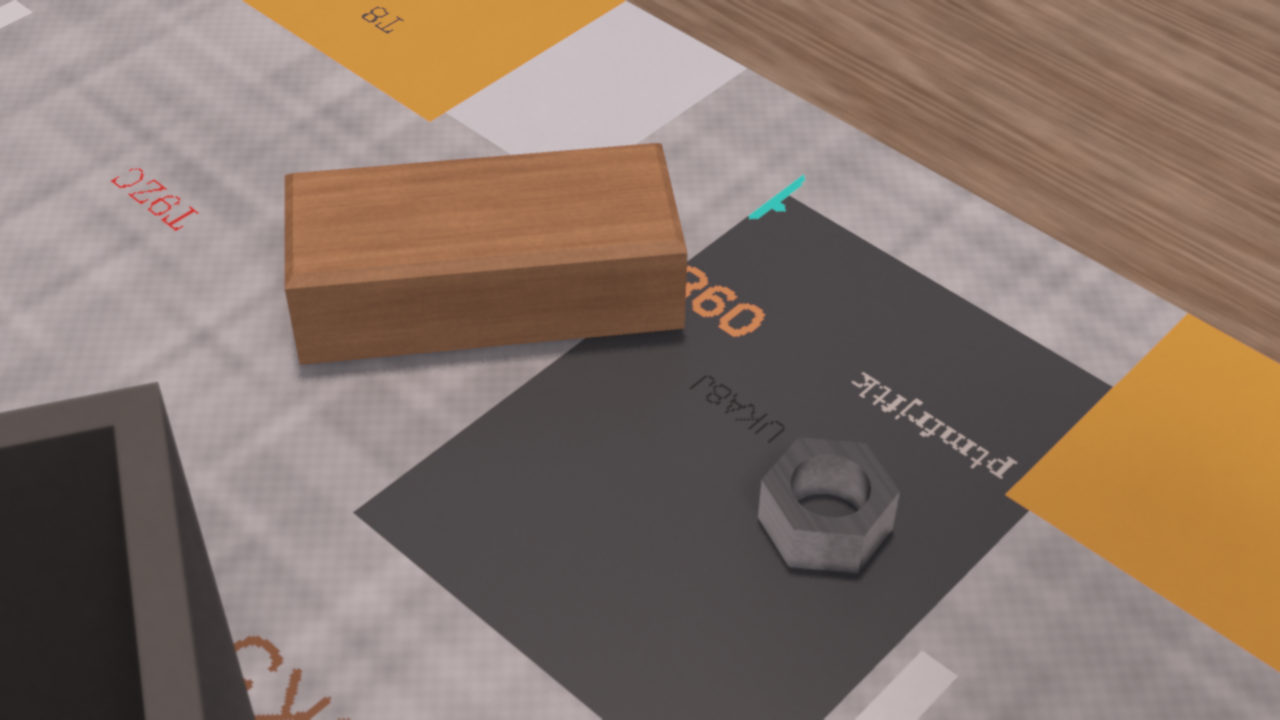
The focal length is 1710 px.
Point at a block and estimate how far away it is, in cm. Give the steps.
Pixel: (482, 252)
Endpoints: (285, 270), (682, 232)
Span in pixels = √((682 − 285)² + (270 − 232)²) = 399 px
Real span ≈ 5.7 cm
Distance from the camera = focal length × real span ÷ span in pixels = 1710 × 5.7 ÷ 399 = 24.4 cm
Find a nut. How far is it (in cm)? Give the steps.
Pixel: (838, 478)
Endpoints: (760, 499), (895, 511)
Span in pixels = √((895 − 760)² + (511 − 499)²) = 136 px
Real span ≈ 1.8 cm
Distance from the camera = focal length × real span ÷ span in pixels = 1710 × 1.8 ÷ 136 = 22.6 cm
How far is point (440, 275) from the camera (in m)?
0.243
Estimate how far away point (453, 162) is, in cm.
25.8
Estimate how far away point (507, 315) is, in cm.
25.1
